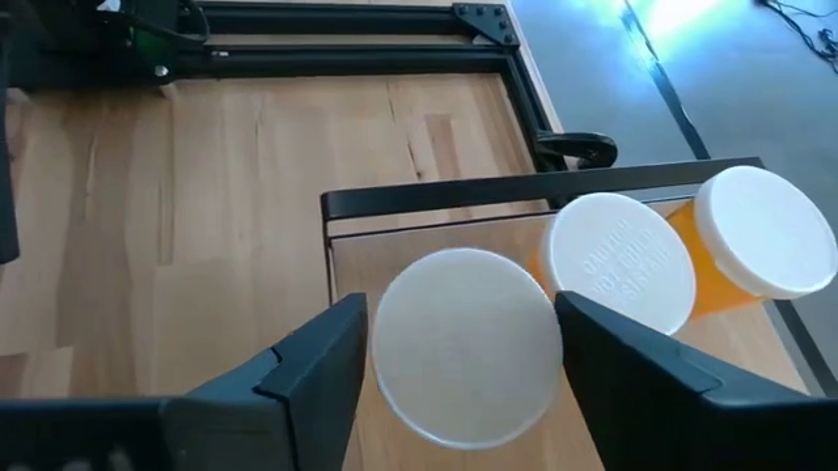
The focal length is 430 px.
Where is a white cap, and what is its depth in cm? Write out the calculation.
Location: (764, 226)
Edge pixels: (730, 168), (800, 294)
Apparent size = sqrt((800 - 730)^2 + (294 - 168)^2) = 144 px
Real size ≈ 4.4 cm
Distance = focal length * real size / apparent size = 430 * 4.4 / 144 = 13.1 cm
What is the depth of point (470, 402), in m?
0.089
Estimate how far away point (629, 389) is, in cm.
7.5
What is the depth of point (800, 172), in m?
1.780
